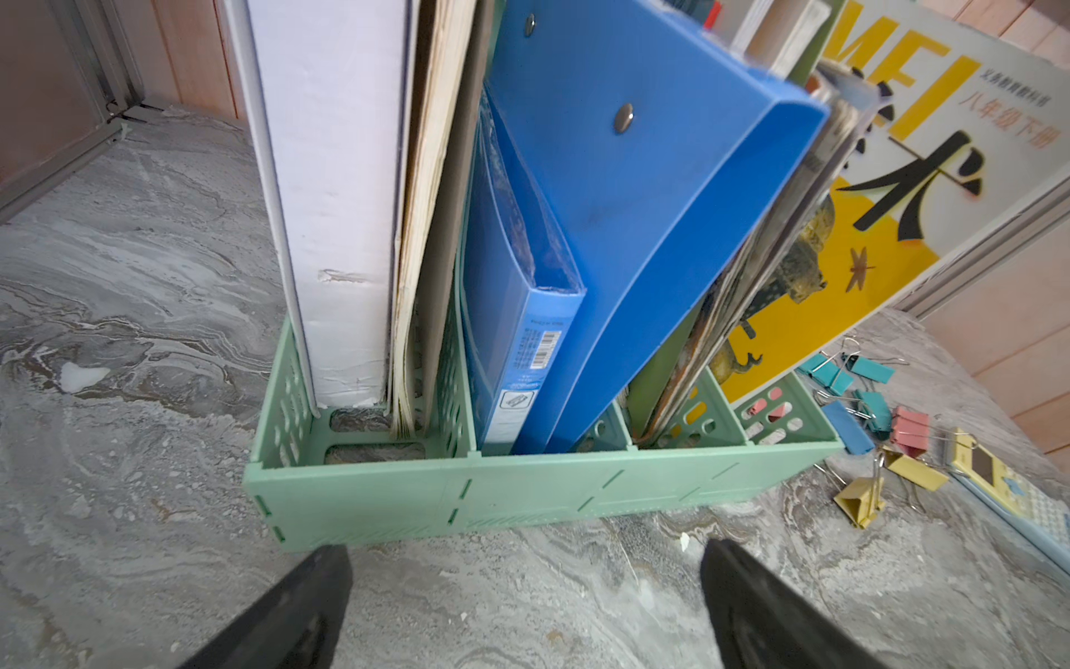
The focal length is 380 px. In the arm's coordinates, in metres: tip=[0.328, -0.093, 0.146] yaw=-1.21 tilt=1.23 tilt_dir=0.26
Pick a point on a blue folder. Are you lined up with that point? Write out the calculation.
Blue folder: at (520, 290)
Spot straight below the gripper: (448, 634)
Gap right in the image ≈ -0.009 m (as if seen from straight overhead; perspective puts the point's pixel right of the landing spot)
Gap up in the image ≈ 0.064 m
Image right, in the arm's axes = (cos(yaw), sin(yaw)) = (cos(-1.21), sin(-1.21)) = (0.353, -0.936)
Image up, in the arm's axes = (-sin(yaw), cos(yaw)) = (0.936, 0.353)
Move = gap right * image right + gap up * image up = -0.009 * (0.353, -0.936) + 0.064 * (0.936, 0.353) = (0.057, 0.031) m
Target = tip + move = (0.328, -0.093) + (0.057, 0.031) = (0.385, -0.062) m
Length of the move = sqrt(0.057^2 + 0.031^2) = 0.065 m
Lined up (within 0.02 m)? 0.065 >= 0.02, so no
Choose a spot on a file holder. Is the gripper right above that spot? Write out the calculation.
File holder: at (520, 493)
Spot straight below the gripper: (448, 634)
Gap right in the image ≈ 0.022 m
Gap up in the image ≈ 0.049 m
Image right, in the arm's axes = (cos(yaw), sin(yaw)) = (cos(-1.21), sin(-1.21)) = (0.353, -0.936)
Image up, in the arm's axes = (-sin(yaw), cos(yaw)) = (0.936, 0.353)
Move = gap right * image right + gap up * image up = 0.022 * (0.353, -0.936) + 0.049 * (0.936, 0.353) = (0.054, -0.003) m
Target = tip + move = (0.328, -0.093) + (0.054, -0.003) = (0.382, -0.096) m
Length of the move = sqrt(0.054^2 + (-0.003)^2) = 0.054 m
Lined up (within 0.02 m)? 0.054 >= 0.02, so no
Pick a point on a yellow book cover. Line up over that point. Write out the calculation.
Yellow book cover: at (869, 232)
Spot straight below the gripper: (448, 634)
Gap right in the image ≈ 0.194 m
Gap up in the image ≈ 0.164 m
Image right, in the arm's axes = (cos(yaw), sin(yaw)) = (cos(-1.21), sin(-1.21)) = (0.353, -0.936)
Image up, in the arm's axes = (-sin(yaw), cos(yaw)) = (0.936, 0.353)
Move = gap right * image right + gap up * image up = 0.194 * (0.353, -0.936) + 0.164 * (0.936, 0.353) = (0.222, -0.124) m
Target = tip + move = (0.328, -0.093) + (0.222, -0.124) = (0.550, -0.217) m
Length of the move = sqrt(0.222^2 + (-0.124)^2) = 0.254 m
Lined up to begin with (within 0.02 m)? 0.254 >= 0.02, so no
